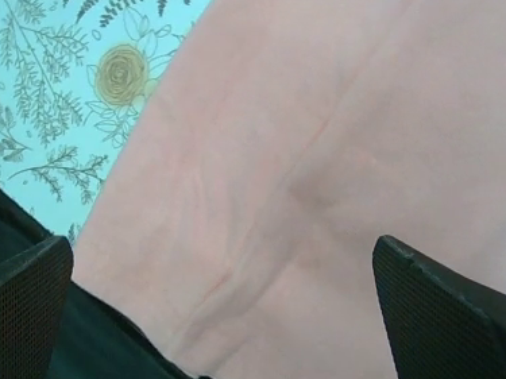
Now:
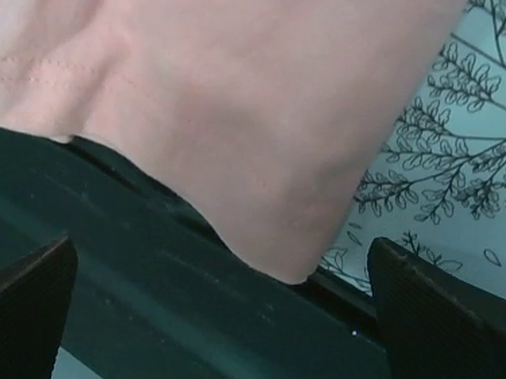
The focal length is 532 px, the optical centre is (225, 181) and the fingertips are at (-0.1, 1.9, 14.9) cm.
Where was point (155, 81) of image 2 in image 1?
[278, 354]
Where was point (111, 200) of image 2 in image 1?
out of view
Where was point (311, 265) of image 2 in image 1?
out of view
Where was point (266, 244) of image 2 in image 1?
out of view
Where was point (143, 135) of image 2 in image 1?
out of view
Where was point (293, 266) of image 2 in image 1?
out of view
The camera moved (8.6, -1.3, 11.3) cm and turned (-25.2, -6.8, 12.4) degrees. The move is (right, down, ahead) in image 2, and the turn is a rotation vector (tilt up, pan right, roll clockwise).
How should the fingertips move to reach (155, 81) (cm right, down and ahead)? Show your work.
Match in image 1: (278, 354)
Lens distortion: small
With the camera's turn undone = (278, 354) rotated by (25.2, 6.8, -12.4) degrees = (350, 94)
Parallax in x = 350 - 155 = 195 px
Pixels from centre = 350 - 225 = 125 px
Depth = (focal length · move right - pixels from centre · move ahead) / parallax = (532 · 8.6 - 125 · 11.3) / 195 = (4575.2 - 1412.5) / 195 = 3162.7 / 195 = 16.2 cm
Right of the camera = (x - centre x) · depth / focal length = (155 - 225) · 16.2 / 532 = -2.1 cm
Down from the camera = (y - centre y) · depth / focal length = (81 - 181) · 16.2 / 532 = -3.0 cm
Offset = (right, down, depth) - fingertips = (-2.1, -3.0, 16.2) - (-0.1, 1.9, 14.9) = (-2.0, -4.9, 1.3) cm
Between the fingers? no
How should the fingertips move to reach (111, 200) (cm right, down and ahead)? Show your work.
Match in image 1: out of view, so can't triangulate
Depth by eye ≈ 21.0 cm
Right of the camera = (x - centre x) · depth / focal length = (111 - 225) · 21.0 / 532 = -4.5 cm
Down from the camera = (y - centre y) · depth / focal length = (200 - 181) · 21.0 / 532 = 0.8 cm
Offset = (right, down, depth) - fingertips = (-4.5, 0.8, 21.0) - (-0.1, 1.9, 14.9) = (-4.4, -1.1, 6.1) cm
Between the fingers? no
